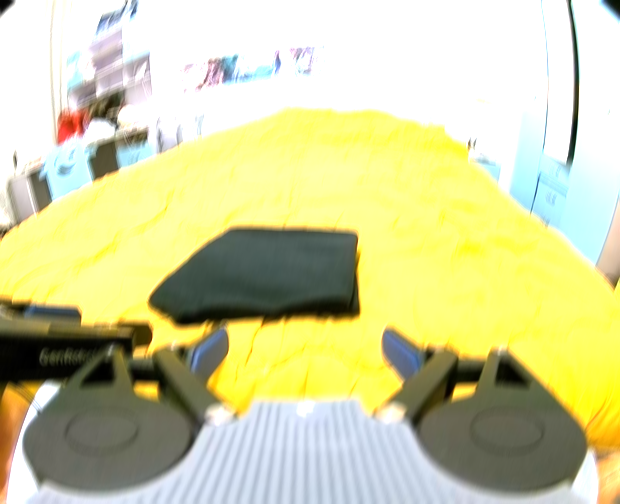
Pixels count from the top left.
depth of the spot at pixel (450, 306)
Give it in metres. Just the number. 0.29
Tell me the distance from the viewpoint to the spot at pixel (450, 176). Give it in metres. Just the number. 0.90
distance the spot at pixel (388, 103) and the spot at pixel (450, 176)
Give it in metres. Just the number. 1.26
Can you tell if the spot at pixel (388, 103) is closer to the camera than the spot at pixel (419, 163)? no
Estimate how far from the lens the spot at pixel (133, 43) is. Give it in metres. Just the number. 1.55
